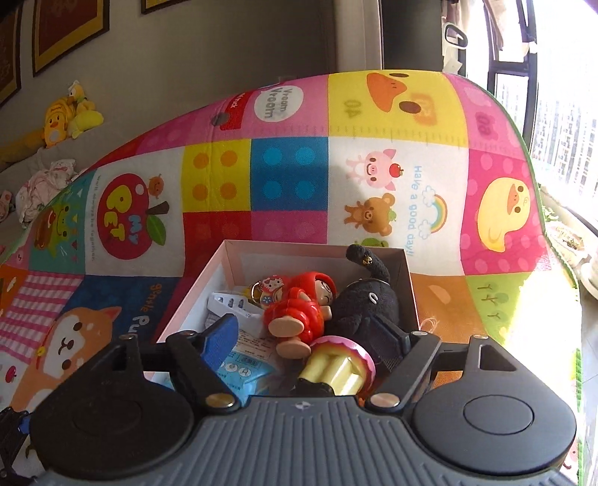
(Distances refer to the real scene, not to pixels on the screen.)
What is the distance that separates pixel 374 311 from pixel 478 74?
3259mm

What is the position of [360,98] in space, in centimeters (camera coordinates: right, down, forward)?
(7.9, -21.1, 33.4)

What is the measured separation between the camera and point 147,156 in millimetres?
356

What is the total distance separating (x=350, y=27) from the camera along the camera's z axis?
16.60 inches

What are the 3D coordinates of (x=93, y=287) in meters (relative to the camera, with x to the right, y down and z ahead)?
(-0.320, 0.054, 0.339)

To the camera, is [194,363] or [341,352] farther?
[341,352]

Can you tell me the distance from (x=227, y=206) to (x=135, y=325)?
193 mm

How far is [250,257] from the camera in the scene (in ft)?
1.00

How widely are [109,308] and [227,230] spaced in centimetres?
19.9

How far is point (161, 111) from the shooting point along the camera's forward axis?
0.99 m

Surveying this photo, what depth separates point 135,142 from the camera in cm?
38.2

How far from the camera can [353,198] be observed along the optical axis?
0.35 meters

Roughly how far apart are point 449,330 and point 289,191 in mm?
253

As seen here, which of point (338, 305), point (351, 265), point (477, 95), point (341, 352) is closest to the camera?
point (341, 352)

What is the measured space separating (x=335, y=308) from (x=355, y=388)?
6.7 cm

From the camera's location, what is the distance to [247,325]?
22.5cm

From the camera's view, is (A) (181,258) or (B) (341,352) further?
(A) (181,258)

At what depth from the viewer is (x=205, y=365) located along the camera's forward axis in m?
0.07

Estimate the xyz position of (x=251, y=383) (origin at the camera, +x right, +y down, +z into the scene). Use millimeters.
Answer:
(-35, 90, 175)

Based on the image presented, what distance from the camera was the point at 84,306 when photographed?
0.31m

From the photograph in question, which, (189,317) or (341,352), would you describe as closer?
(341,352)

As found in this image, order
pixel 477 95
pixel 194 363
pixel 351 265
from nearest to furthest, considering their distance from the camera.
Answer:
pixel 194 363 < pixel 351 265 < pixel 477 95

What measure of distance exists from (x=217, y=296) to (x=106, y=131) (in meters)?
1.12
